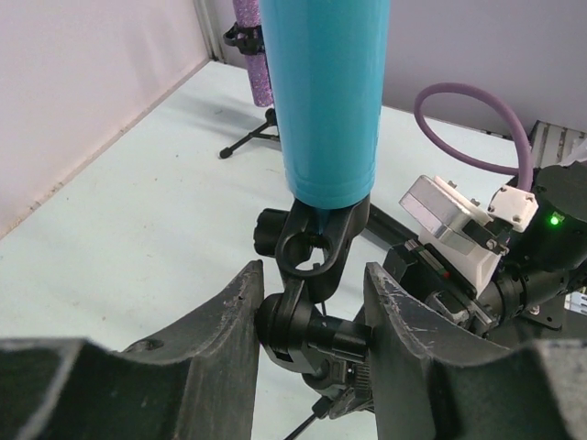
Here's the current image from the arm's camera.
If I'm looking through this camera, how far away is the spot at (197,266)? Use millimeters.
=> 581 millimeters, roughly.
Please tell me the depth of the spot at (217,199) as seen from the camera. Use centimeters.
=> Roughly 66 centimeters.
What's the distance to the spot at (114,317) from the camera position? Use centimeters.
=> Estimated at 54 centimeters.
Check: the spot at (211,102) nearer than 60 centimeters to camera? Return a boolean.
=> false
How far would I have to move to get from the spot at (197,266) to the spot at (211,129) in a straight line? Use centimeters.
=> It comes to 30 centimeters.
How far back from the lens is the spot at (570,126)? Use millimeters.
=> I'd say 672 millimeters.
